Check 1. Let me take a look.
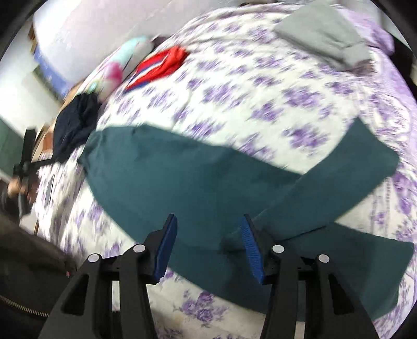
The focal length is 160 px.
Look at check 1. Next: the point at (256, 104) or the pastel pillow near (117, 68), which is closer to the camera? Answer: The point at (256, 104)
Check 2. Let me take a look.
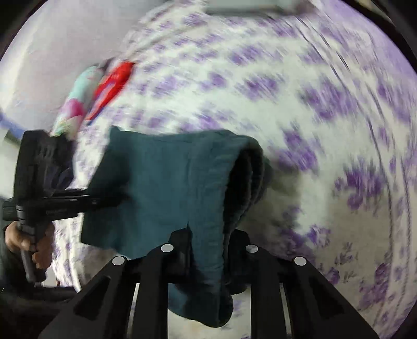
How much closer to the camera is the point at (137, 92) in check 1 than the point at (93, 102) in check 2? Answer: 9.8 cm
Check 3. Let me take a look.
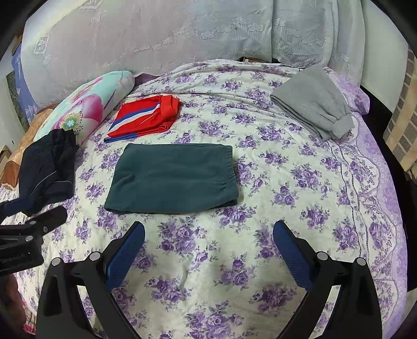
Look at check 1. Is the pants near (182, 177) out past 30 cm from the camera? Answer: No
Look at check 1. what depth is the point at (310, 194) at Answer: Approx. 16.4 cm
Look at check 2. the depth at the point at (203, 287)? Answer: Approx. 7.2 cm
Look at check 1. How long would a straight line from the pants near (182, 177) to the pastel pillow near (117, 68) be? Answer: Approx. 60.9 cm
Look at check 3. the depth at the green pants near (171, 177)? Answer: Approx. 31.2 cm
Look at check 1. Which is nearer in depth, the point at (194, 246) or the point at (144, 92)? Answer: The point at (194, 246)
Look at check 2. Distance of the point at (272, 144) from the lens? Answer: Approx. 14.7 cm
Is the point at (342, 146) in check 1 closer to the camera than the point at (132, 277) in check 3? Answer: Yes
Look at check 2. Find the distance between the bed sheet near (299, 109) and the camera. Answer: Approx. 14.2 cm
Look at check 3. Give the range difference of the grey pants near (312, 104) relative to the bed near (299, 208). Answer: Approx. 10.9 cm
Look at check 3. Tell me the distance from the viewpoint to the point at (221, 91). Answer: Approx. 47.3 cm
